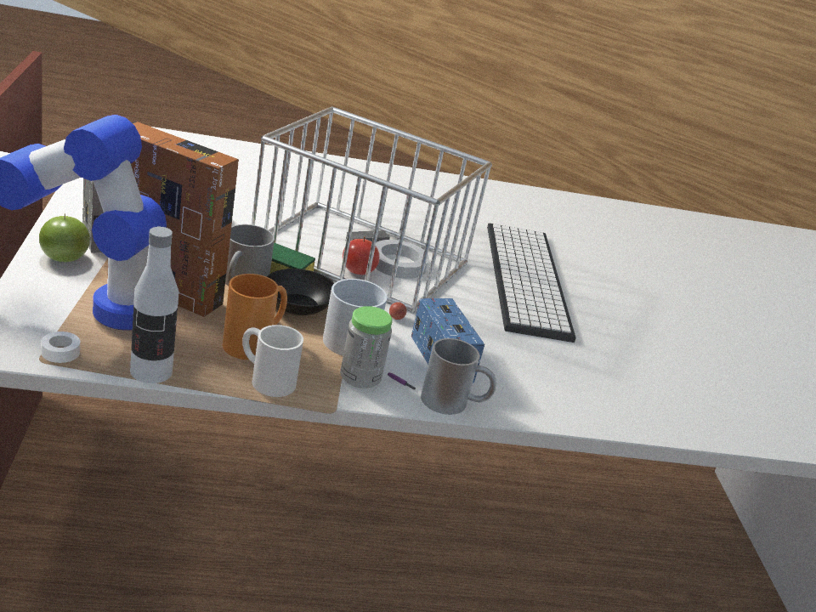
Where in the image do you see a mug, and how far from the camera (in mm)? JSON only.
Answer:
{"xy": [453, 377], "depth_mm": 1403}

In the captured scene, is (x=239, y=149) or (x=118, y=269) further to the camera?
(x=239, y=149)

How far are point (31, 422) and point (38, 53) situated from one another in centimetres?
96.1

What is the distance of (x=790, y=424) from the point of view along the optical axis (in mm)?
1603

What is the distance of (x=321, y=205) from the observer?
6.481 feet

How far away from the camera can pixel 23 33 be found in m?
5.166

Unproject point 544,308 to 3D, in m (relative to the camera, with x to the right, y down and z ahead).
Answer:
(0.254, 0.006, 1.755)

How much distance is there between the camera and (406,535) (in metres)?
2.378

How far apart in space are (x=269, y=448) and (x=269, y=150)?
2.740 ft

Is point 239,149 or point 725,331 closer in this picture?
point 725,331

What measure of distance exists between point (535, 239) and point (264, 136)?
0.653 metres

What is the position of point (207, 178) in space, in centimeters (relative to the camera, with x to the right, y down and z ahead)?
(-30.3, -19.2, 142.5)

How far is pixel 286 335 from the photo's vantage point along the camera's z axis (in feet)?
4.626

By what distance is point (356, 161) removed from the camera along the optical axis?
225.7 centimetres

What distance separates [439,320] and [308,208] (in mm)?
545

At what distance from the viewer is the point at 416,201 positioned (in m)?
2.114

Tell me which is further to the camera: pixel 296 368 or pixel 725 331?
pixel 725 331

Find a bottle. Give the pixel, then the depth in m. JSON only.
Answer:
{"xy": [155, 313], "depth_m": 1.303}

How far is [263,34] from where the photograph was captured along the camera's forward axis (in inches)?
195.74
